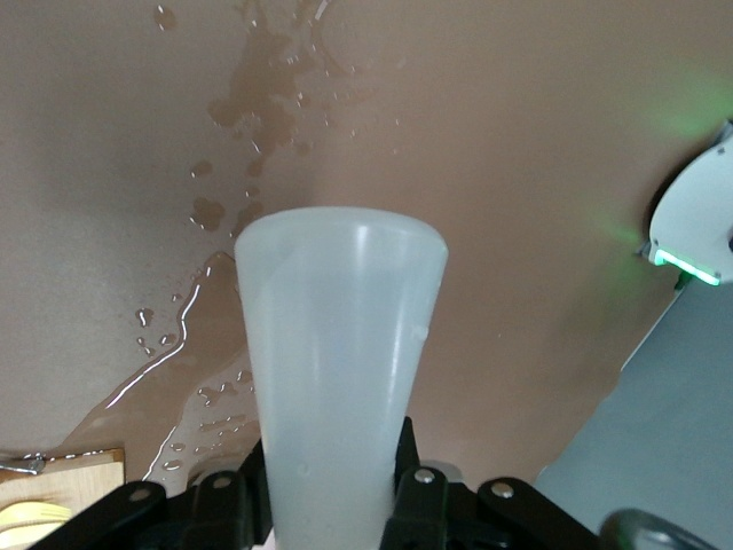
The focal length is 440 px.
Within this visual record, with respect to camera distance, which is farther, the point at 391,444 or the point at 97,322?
the point at 97,322

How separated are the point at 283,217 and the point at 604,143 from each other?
0.440 metres

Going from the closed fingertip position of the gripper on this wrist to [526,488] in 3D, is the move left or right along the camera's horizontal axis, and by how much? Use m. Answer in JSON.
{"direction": "right", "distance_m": 0.049}

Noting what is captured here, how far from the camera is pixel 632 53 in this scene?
40.1 centimetres

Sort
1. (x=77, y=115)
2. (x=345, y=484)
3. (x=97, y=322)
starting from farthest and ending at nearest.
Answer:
1. (x=97, y=322)
2. (x=77, y=115)
3. (x=345, y=484)

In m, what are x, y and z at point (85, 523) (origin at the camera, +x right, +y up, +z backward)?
(-0.064, -0.056, -0.099)

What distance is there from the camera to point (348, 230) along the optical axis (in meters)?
0.121

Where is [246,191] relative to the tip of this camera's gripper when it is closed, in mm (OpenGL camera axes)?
(-80, 123, -166)

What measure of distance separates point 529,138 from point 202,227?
0.300m

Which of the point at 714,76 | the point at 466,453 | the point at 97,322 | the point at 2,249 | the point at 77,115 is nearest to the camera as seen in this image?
the point at 77,115

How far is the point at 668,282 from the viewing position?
696mm

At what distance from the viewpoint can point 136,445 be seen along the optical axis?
0.432 meters

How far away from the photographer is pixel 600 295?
0.631m

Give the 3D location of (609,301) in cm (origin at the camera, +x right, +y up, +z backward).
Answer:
(35.7, -3.7, -65.4)

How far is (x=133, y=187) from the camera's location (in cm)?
29.6

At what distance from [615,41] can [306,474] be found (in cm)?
43.9

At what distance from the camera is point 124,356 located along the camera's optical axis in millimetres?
369

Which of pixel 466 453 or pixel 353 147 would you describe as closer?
pixel 353 147

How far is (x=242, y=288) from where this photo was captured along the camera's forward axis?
139 millimetres

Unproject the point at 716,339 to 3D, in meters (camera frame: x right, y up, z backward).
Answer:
(0.614, -0.111, -0.776)

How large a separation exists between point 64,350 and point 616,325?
2.418ft

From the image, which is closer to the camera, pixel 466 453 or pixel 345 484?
pixel 345 484

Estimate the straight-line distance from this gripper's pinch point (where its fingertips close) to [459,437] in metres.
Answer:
0.600

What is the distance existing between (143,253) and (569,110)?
0.389 meters

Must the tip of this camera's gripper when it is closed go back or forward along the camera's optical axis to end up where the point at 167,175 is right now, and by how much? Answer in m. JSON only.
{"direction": "forward", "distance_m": 0.136}

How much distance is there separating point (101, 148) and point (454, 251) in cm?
31.7

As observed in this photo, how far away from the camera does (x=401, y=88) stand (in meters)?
0.332
